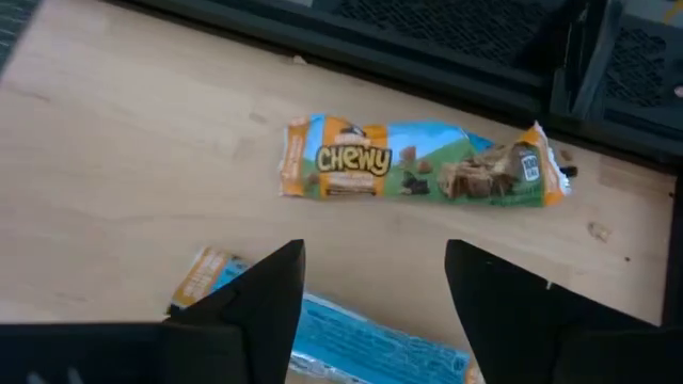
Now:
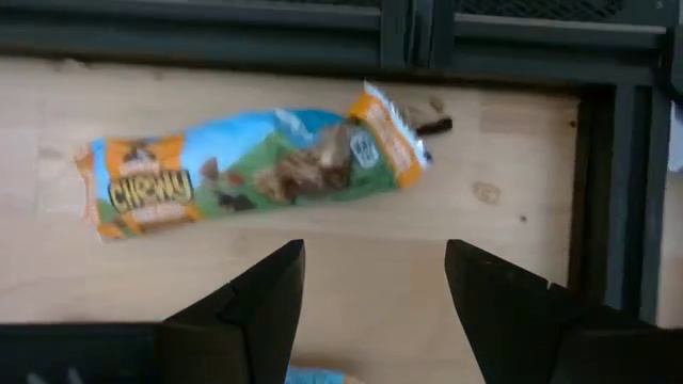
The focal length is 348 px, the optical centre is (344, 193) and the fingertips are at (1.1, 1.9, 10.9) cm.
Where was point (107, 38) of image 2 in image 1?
[339, 47]
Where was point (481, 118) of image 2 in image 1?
[601, 173]
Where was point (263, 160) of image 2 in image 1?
[452, 156]
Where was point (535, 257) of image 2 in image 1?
[634, 293]
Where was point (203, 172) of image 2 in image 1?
[403, 154]
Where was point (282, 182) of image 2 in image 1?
[455, 179]
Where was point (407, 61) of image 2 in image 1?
[571, 112]
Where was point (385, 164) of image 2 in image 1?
[541, 183]
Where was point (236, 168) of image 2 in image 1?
[429, 158]
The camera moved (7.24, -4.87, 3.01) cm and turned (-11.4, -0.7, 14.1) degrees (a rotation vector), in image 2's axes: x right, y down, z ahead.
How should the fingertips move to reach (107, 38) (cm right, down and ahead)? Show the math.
Same point in image 1: (339, 47)
Lens distortion: small
Without the rotation = (339, 47) rotated by (11.4, 0.7, -14.1) degrees = (294, -36)
Disparity in x = 294 - 107 = 187 px
Pixels from centre = 294 - 344 = -50 px
Depth = (focal length · move right - pixels from centre · move ahead) / disparity = (348 · 7.24 - (-50) · 3.01) / 187 = (2519.52 - (-150.5)) / 187 = 2670.02 / 187 = 14.3 cm
Right of the camera ≈ -9.9 cm
Down from the camera ≈ -6.4 cm
From the fingertips = (right, down, depth) - fingertips = (-9.9, -6.4, 14.3) - (1.1, 1.9, 10.9) = (-11.0, -8.3, 3.4) cm
If I closed now, would that point be between the fingertips? no
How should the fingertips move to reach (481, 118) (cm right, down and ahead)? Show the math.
Same point in image 1: (601, 173)
Lens distortion: small
Without the rotation = (601, 173) rotated by (11.4, 0.7, -14.1) degrees = (599, 34)
Disparity in x = 599 - 481 = 118 px
Pixels from centre = 599 - 344 = 255 px
Depth = (focal length · move right - pixels from centre · move ahead) / disparity = (348 · 7.24 - 255 · 3.01) / 118 = (2519.52 - 767.55) / 118 = 1751.97 / 118 = 14.8 cm
Right of the camera = (x - centre x) · depth / focal length = (481 - 344) · 14.8 / 348 = 5.8 cm
Down from the camera = (y - centre y) · depth / focal length = (118 - 193) · 14.8 / 348 = -3.2 cm
From the fingertips = (right, down, depth) - fingertips = (5.8, -3.2, 14.8) - (1.1, 1.9, 10.9) = (4.7, -5.1, 3.9) cm
If I closed now, would that point be between the fingertips? no
